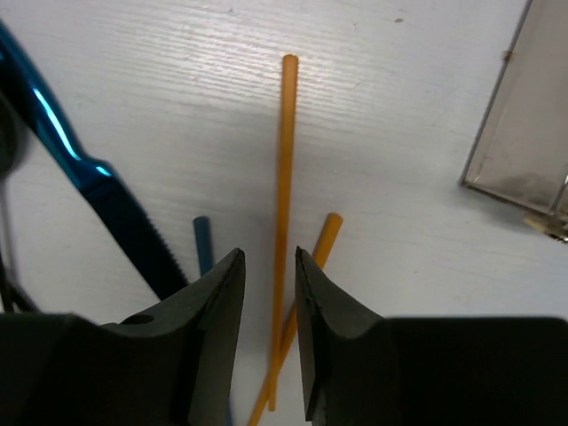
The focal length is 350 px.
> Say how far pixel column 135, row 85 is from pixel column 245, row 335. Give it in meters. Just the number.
0.138
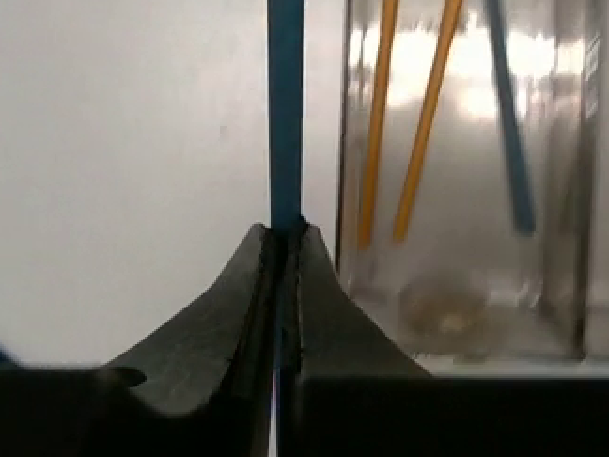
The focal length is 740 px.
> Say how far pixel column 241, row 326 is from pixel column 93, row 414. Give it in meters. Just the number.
0.059
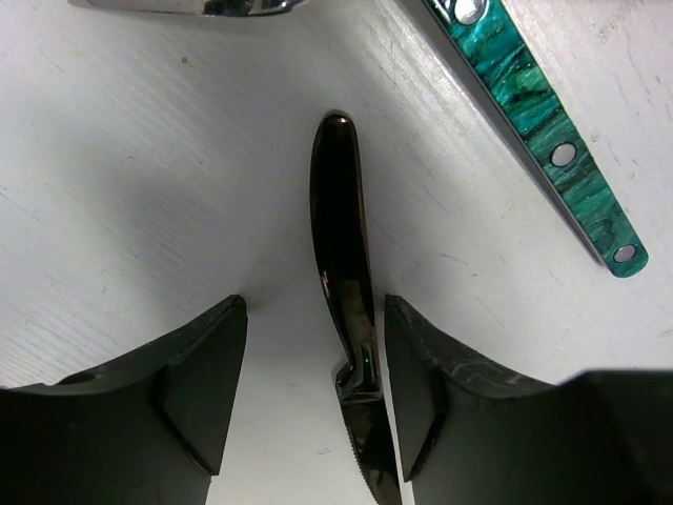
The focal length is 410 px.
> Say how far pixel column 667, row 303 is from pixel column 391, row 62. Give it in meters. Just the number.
0.133
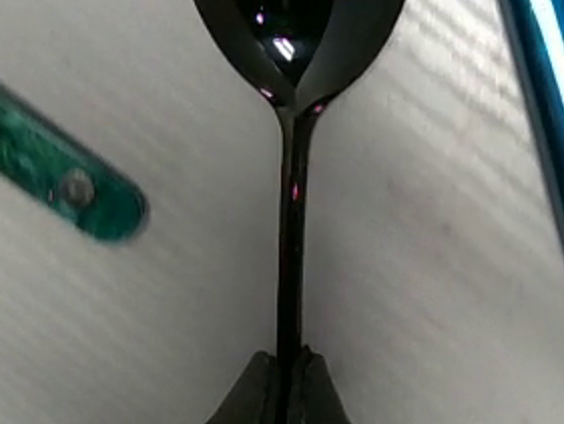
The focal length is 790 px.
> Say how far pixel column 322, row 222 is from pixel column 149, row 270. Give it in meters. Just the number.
0.033
